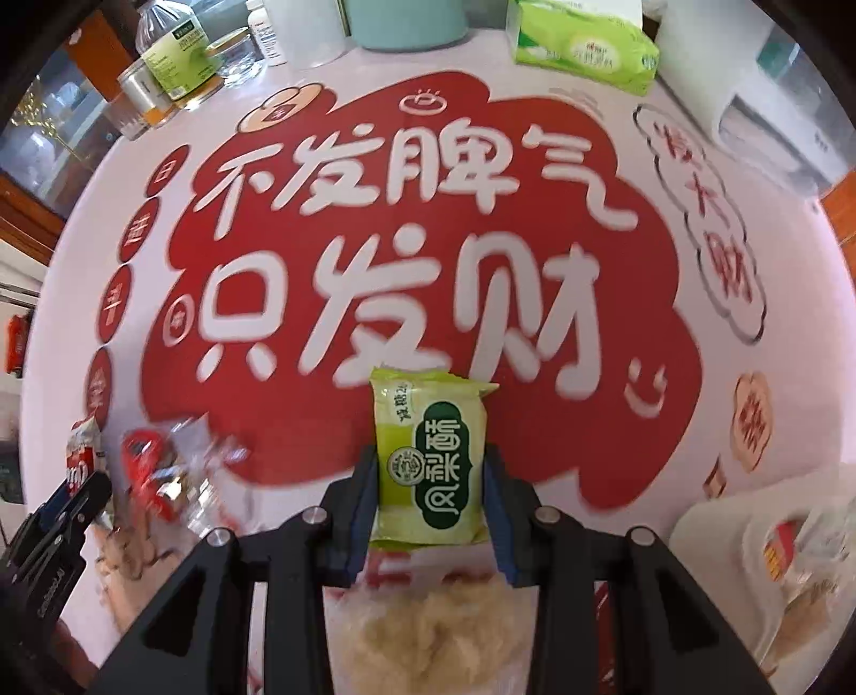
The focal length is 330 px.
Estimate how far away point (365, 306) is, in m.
0.13
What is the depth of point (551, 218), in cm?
13.6
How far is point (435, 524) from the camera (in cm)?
9.9
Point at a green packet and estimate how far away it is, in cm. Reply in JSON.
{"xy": [429, 416], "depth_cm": 10.3}
